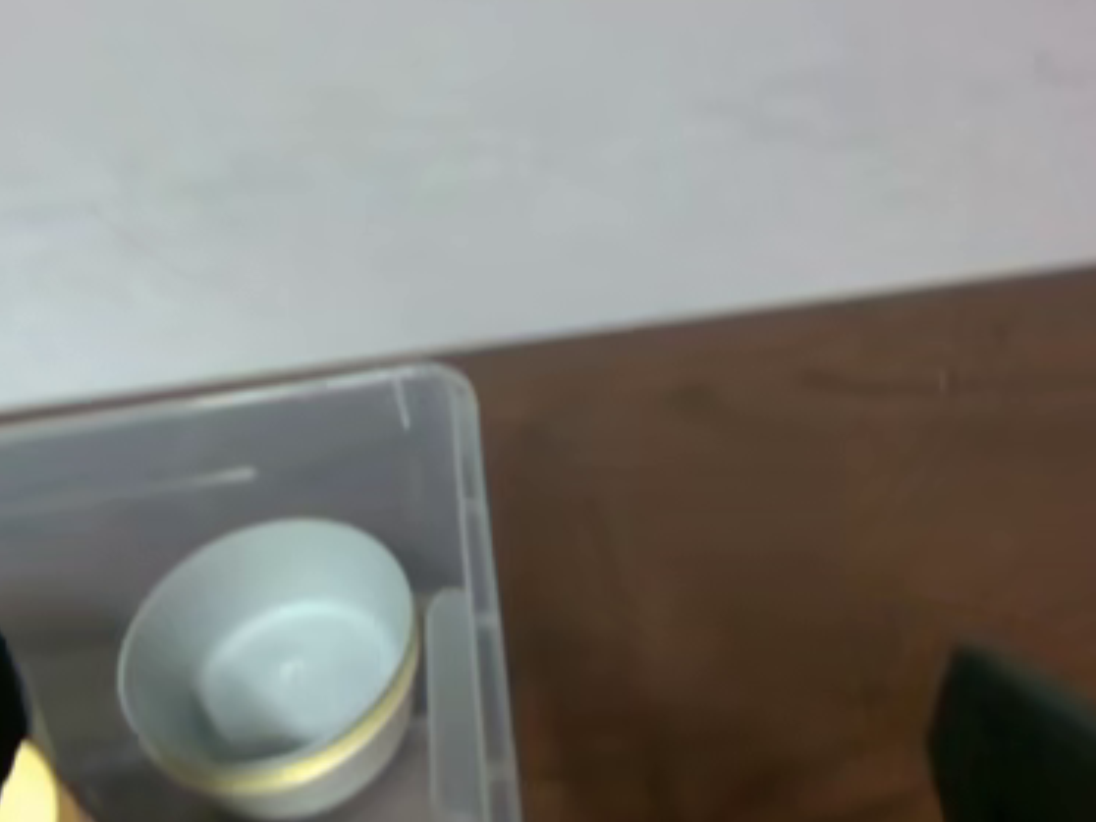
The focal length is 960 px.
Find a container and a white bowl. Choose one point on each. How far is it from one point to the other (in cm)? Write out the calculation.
Container: at (39, 517), depth ≈ 42.5 cm
White bowl: at (269, 646), depth ≈ 43.1 cm
Gap across the image ≈ 11.8 cm
Depth gap = 43.1 − 42.5 = 0.6 cm
Distance = √(gap across the image² + depth gap²) = √(11.8² + 0.6²) = 11.8 cm
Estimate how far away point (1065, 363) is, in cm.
54.3
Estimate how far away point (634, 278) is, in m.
0.605
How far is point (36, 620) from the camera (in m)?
0.468
